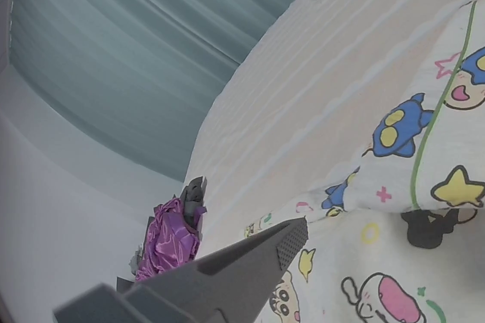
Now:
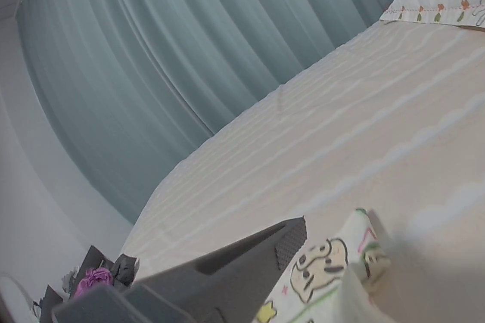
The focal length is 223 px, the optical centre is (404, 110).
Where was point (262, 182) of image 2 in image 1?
[331, 32]
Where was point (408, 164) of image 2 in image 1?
out of view
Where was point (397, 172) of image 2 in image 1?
out of view
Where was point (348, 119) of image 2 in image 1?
out of view
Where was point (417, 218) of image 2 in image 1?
out of view
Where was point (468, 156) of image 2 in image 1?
out of view
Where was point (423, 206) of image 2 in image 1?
out of view
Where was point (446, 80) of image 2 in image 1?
out of view
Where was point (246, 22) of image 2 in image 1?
out of view
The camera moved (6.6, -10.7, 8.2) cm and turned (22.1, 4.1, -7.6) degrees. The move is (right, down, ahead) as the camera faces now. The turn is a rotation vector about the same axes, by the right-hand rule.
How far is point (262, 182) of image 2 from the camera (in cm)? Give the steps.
Same point in image 1: (331, 32)
Lens distortion: too large to triangulate
Depth ≈ 27.1 cm
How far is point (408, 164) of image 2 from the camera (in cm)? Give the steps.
Same point in image 1: out of view, so can't triangulate
Depth ≈ 17.9 cm
